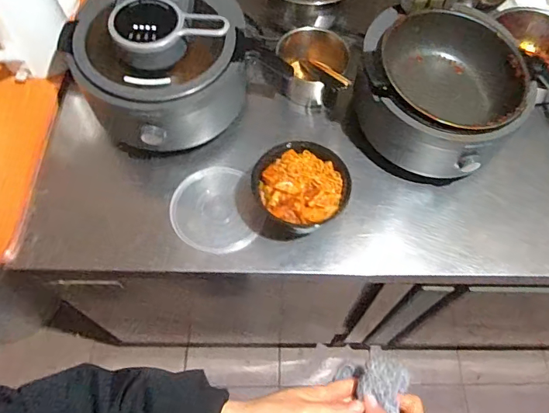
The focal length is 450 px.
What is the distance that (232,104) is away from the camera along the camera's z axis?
869mm

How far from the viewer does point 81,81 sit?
782 mm

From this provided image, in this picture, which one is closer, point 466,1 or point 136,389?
point 136,389

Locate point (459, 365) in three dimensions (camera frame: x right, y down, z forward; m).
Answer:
(0.663, 0.563, 1.595)

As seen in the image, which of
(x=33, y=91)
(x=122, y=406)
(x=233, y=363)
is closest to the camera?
(x=122, y=406)

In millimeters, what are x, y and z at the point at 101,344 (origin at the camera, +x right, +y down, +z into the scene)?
(-583, 466, 1596)

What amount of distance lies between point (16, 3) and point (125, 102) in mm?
321

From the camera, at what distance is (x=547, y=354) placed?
164.2 centimetres

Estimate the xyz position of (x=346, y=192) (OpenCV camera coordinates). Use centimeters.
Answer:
(13.0, -2.5, 79.7)

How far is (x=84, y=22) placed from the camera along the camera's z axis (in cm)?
82.7

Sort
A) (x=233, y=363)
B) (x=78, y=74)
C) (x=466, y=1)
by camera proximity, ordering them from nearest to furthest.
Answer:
1. (x=78, y=74)
2. (x=466, y=1)
3. (x=233, y=363)

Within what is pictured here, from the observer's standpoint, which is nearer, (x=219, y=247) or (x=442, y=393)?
(x=219, y=247)

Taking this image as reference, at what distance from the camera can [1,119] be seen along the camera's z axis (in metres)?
0.924

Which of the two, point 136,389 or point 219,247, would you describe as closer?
point 136,389

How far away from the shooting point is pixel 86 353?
1596 millimetres

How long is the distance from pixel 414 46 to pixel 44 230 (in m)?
0.806

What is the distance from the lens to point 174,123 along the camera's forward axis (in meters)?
0.805

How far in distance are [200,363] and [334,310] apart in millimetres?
493

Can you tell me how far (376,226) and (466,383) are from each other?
3.278 feet

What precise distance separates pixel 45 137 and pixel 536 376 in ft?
5.769

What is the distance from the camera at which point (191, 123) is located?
2.695ft

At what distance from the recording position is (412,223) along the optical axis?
2.973 ft

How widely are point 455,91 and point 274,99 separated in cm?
39.2
